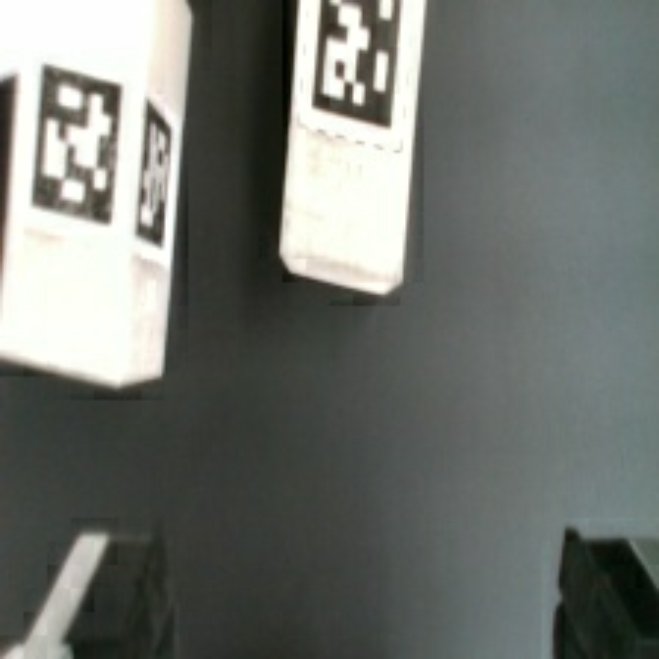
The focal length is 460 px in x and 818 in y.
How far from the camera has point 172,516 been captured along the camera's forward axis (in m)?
0.144

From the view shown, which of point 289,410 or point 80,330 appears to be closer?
point 80,330

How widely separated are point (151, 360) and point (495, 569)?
0.363 feet

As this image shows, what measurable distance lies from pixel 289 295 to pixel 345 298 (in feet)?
0.058

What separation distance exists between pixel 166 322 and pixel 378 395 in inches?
2.65

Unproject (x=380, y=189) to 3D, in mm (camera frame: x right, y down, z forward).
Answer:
(11, -18, 112)

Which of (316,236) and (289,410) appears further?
(289,410)

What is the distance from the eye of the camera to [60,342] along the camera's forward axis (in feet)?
0.373

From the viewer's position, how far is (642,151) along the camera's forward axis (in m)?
0.150

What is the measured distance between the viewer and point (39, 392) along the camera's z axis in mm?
144

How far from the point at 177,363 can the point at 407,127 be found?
8.1cm

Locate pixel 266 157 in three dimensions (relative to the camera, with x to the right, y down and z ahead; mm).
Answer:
(-21, -30, 146)

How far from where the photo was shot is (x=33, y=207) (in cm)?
11.2

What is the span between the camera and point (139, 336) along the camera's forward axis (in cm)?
12.5

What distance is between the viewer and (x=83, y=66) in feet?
0.367

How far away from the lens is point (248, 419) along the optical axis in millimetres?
145

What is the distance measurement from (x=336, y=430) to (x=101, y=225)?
74mm

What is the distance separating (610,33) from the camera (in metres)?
0.149

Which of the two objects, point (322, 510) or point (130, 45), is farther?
point (322, 510)

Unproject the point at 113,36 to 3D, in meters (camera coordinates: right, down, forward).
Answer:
(-0.053, -0.039, 0.112)

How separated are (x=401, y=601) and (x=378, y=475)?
0.023 meters
